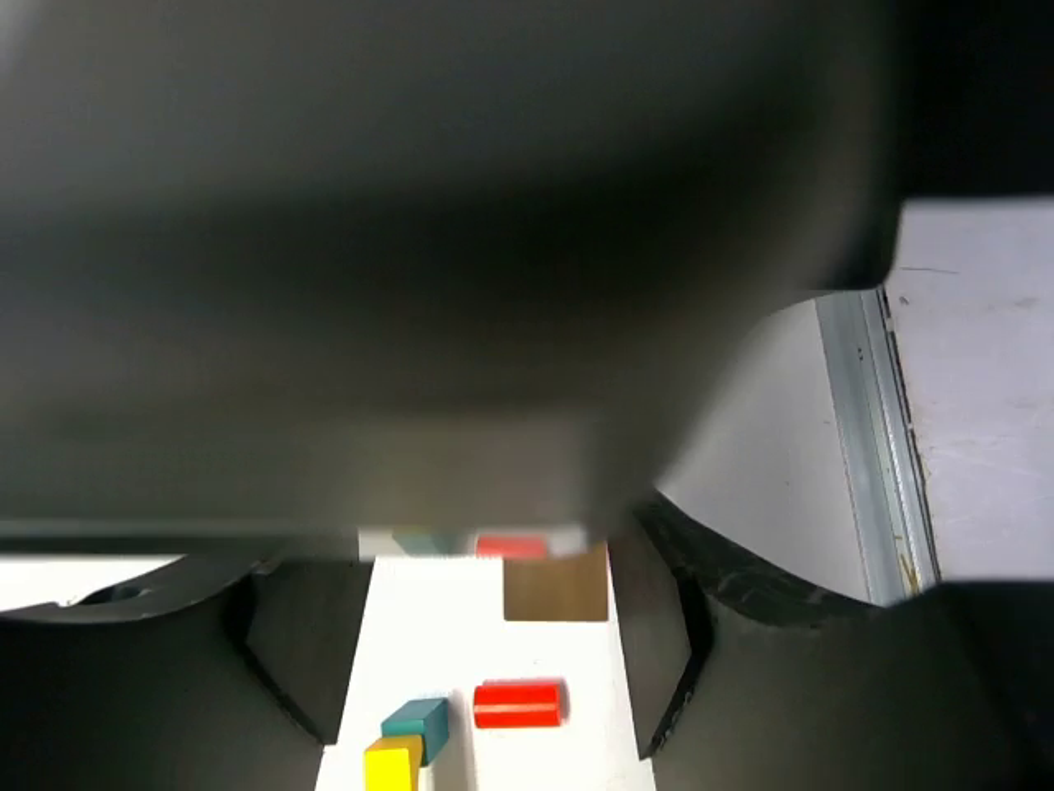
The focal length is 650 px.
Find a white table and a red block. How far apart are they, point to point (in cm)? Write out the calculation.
White table: at (527, 763), depth: about 38.8 cm
Red block: at (519, 704), depth: about 37.8 cm
Gap in the image plane: about 4.1 cm
Depth gap = 38.8 - 37.8 = 1.0 cm
Straight-line distance = sqrt(gap in the image plane^2 + depth gap^2) = sqrt(4.1^2 + 1.0^2) = 4.2 cm
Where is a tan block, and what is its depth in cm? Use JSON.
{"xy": [554, 589], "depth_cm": 14.9}
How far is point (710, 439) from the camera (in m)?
0.414
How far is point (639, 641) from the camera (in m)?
0.106
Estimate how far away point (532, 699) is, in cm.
37.9
